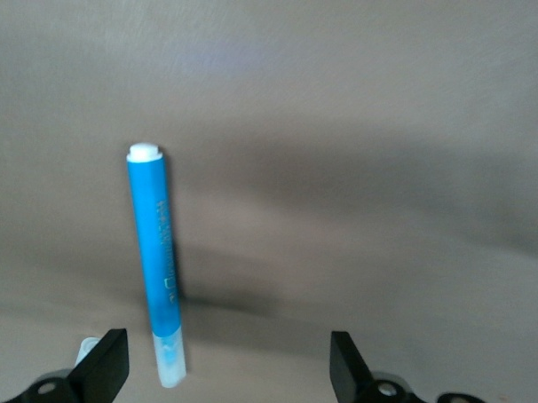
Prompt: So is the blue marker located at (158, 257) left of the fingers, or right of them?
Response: left

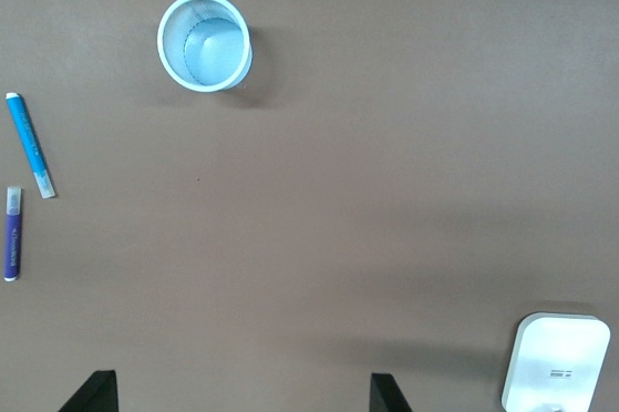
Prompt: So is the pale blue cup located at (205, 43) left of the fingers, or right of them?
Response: left

